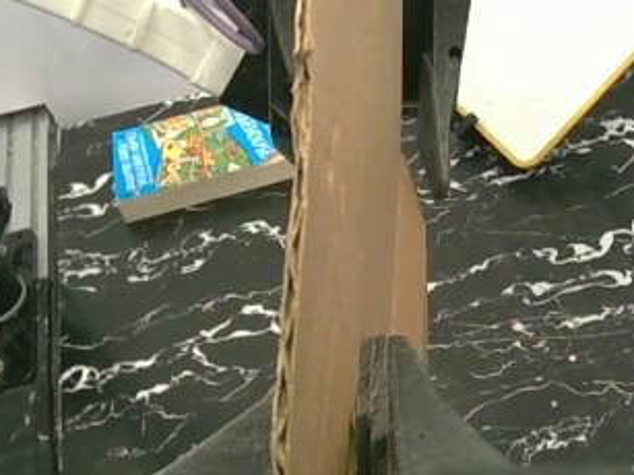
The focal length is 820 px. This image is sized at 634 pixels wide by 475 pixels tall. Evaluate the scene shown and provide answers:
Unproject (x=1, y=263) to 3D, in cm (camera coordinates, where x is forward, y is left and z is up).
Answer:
(78.4, 29.1, -2.5)

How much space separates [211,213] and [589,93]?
407 millimetres

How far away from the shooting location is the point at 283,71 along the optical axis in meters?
0.465

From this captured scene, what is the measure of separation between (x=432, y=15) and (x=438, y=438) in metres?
0.382

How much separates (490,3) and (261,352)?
46.5 centimetres

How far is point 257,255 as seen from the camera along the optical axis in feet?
2.714

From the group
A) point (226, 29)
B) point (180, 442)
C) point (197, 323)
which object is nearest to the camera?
point (226, 29)

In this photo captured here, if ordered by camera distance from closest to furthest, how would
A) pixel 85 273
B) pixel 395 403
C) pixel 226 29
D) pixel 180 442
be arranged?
pixel 395 403, pixel 226 29, pixel 180 442, pixel 85 273

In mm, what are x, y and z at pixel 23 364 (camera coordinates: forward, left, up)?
(782, 271, -119)

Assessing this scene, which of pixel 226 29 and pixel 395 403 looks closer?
pixel 395 403

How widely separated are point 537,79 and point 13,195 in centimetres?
59.4

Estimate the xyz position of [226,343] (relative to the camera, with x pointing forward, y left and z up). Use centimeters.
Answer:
(76.1, 8.2, -9.8)

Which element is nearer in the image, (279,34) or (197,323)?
(279,34)

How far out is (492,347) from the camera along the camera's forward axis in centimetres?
70.6

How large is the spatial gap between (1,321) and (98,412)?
14.4cm

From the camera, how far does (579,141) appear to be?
856 millimetres

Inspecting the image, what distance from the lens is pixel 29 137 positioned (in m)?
1.015

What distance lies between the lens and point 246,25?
1.724 ft

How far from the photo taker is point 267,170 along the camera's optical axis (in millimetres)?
878

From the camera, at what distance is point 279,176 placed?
88.6 cm

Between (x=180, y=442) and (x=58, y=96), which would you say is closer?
(x=180, y=442)

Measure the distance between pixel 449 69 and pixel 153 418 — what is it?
429 millimetres

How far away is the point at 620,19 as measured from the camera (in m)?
0.784
